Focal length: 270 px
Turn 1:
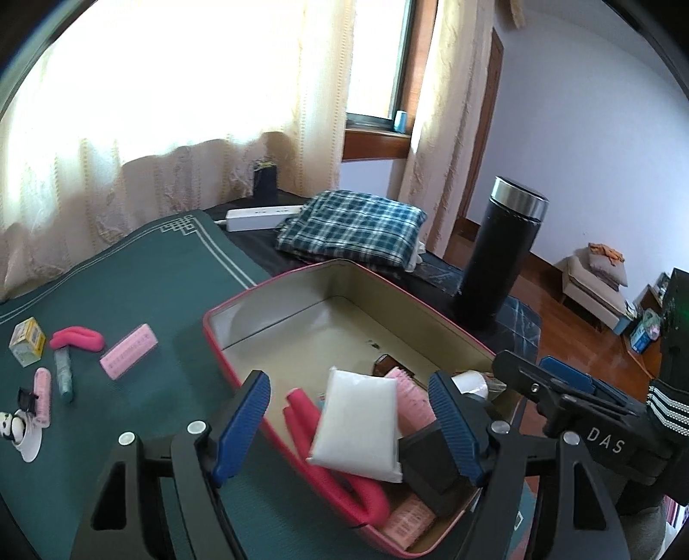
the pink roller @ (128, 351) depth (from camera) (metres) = 0.200
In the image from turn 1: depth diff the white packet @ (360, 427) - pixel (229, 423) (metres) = 0.083
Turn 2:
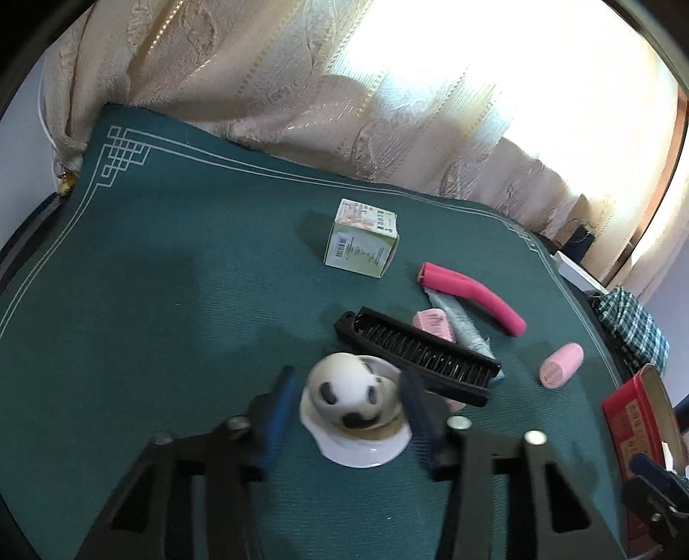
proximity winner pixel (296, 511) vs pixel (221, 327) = pixel (296, 511)
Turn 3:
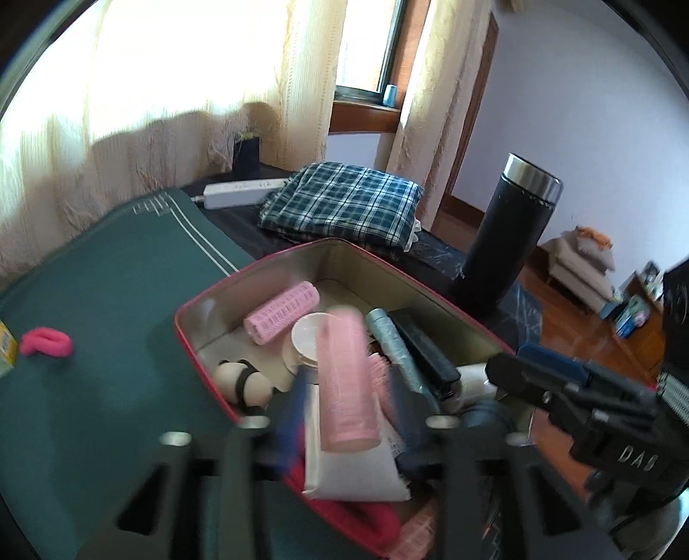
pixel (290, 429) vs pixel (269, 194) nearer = pixel (290, 429)
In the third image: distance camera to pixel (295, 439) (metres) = 0.077
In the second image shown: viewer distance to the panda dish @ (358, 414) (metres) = 0.102
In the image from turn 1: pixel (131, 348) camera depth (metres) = 0.204
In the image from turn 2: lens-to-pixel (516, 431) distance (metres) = 0.151
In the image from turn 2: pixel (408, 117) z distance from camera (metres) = 0.277
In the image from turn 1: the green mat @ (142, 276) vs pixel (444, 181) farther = pixel (444, 181)
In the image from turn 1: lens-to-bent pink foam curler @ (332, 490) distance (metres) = 0.122
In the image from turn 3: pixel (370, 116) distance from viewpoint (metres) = 0.833
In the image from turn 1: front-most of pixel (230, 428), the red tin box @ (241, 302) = pixel (230, 428)
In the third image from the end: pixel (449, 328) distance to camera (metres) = 0.239
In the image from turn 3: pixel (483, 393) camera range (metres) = 0.179
